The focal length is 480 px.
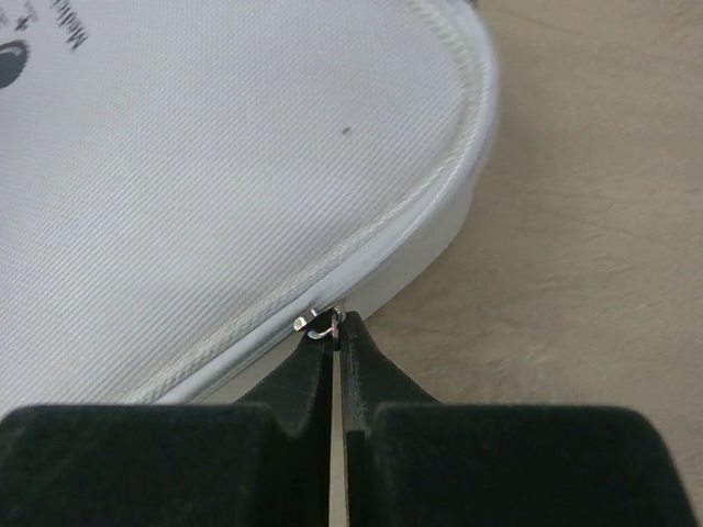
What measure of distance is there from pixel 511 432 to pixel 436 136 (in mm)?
92

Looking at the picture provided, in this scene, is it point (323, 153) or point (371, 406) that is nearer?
point (371, 406)

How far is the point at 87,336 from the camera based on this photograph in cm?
11.7

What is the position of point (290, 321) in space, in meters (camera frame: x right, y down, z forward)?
(-0.015, 0.014, 0.113)

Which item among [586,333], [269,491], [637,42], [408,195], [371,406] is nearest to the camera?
[269,491]

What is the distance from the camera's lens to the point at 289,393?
82mm

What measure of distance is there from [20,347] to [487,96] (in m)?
0.13

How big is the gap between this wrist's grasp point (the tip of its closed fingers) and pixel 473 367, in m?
0.07

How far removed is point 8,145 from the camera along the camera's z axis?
0.457 ft

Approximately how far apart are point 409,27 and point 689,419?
0.18 metres

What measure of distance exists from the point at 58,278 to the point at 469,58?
4.67 inches

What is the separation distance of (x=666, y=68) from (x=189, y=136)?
0.21 metres

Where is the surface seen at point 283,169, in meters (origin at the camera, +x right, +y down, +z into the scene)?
(-0.017, -0.023, 0.118)

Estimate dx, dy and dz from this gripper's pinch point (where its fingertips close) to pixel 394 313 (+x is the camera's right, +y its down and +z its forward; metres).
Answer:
(0.023, 0.003, 0.052)

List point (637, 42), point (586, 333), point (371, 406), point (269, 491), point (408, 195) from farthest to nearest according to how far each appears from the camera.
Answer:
point (637, 42) > point (586, 333) > point (408, 195) > point (371, 406) > point (269, 491)

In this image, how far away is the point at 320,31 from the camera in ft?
0.42

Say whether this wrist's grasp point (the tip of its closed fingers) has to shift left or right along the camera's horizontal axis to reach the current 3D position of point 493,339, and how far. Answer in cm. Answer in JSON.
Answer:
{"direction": "right", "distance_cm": 6.2}

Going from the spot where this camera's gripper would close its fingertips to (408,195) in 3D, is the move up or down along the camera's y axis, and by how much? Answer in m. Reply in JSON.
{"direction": "up", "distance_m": 0.033}

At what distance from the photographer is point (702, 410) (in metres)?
0.18

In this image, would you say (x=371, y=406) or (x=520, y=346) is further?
(x=520, y=346)

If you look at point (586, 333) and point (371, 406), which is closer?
point (371, 406)

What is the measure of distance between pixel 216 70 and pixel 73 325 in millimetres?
77

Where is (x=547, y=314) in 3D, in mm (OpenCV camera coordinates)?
(80, 21, 196)

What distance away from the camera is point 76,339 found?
117mm

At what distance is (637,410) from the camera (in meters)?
0.18

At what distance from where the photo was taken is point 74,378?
0.376ft

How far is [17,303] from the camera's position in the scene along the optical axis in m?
0.12
